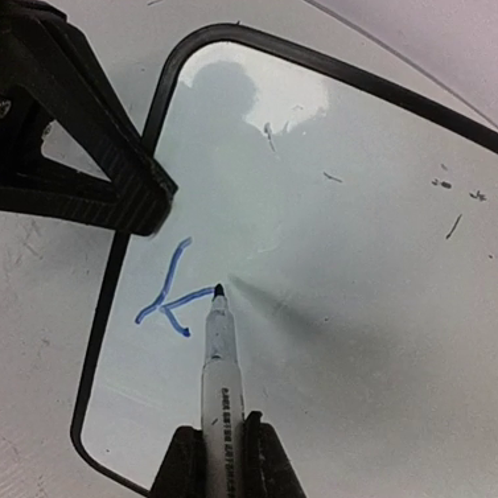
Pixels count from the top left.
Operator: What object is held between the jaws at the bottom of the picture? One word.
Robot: Marker
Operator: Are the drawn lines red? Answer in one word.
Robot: No
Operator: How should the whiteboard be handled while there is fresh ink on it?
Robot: Hold it by its black frame so the ink doesn't get smudged.
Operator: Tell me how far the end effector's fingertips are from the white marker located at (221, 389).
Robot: approx 0.014 m
